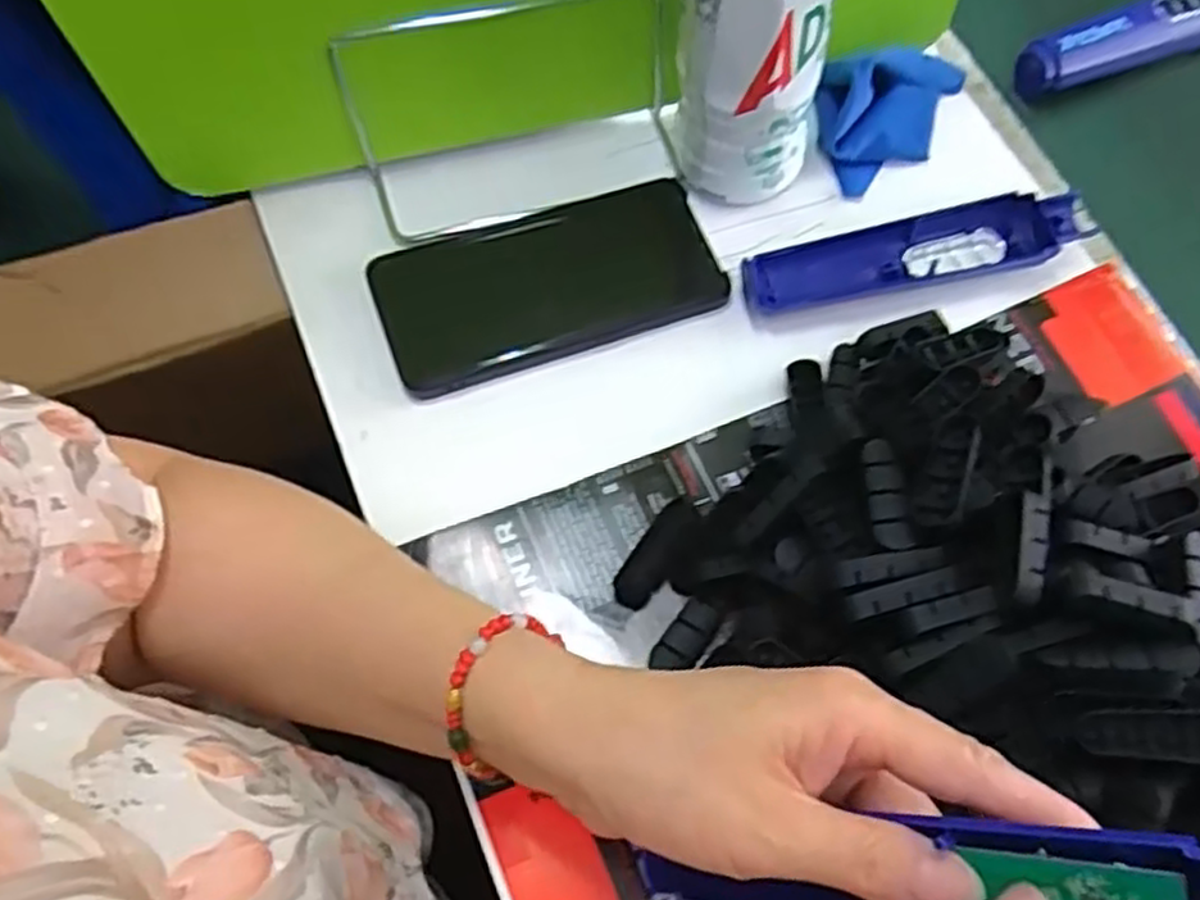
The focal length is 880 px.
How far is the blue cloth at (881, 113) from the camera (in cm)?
45.8
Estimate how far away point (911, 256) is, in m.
0.421
